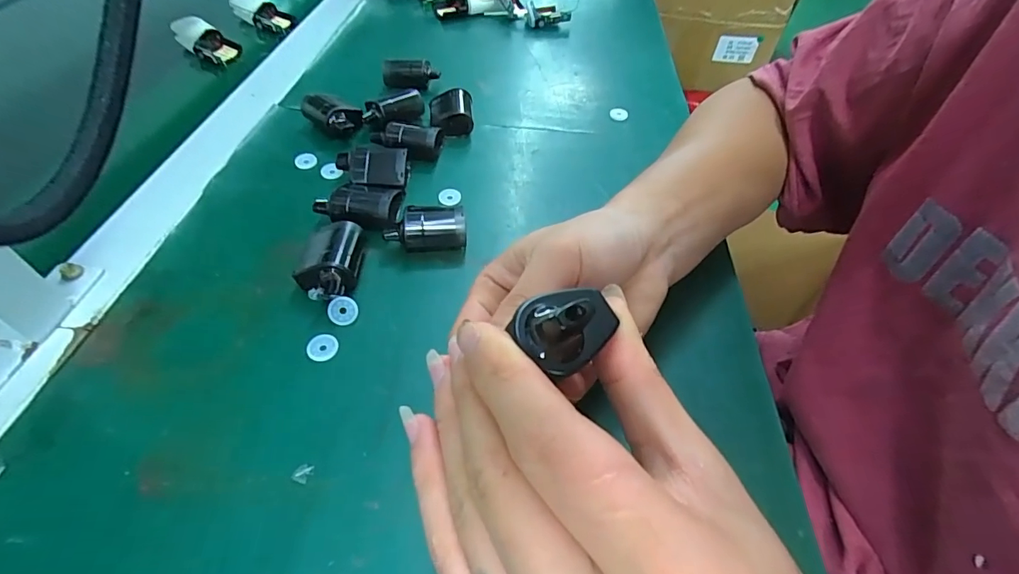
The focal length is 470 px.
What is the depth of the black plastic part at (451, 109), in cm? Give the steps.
Endpoints: (451, 88), (451, 136)
True span: about 4.3 cm
Apparent span = 136 - 88 = 48 px
Distance from the camera = focal length * true span / apparent span = 470 * 4.3 / 48 = 42.1 cm
